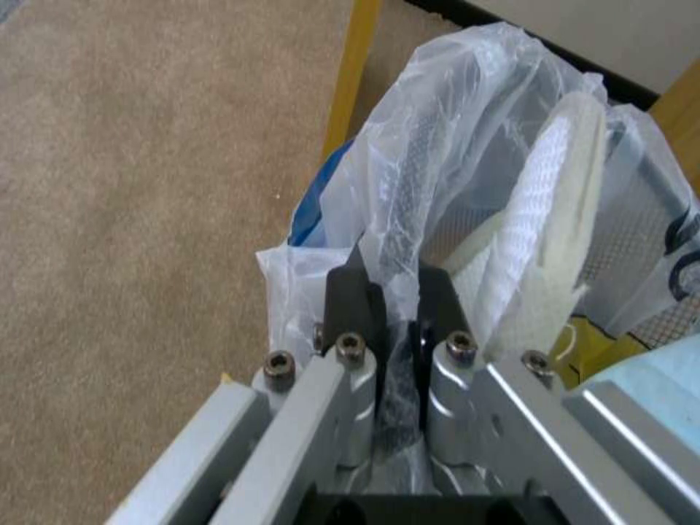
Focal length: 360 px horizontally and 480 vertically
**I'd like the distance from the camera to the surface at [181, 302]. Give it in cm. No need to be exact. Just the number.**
47

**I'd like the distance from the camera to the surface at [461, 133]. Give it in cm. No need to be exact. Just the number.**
14

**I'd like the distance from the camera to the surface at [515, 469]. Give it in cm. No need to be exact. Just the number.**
8

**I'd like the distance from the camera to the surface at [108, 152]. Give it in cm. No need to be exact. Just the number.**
53

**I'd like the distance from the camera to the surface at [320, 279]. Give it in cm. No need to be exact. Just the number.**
15

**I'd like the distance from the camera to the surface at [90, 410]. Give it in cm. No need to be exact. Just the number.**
39

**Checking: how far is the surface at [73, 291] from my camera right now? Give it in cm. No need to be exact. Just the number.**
44

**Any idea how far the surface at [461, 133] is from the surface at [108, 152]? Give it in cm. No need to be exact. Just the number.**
57

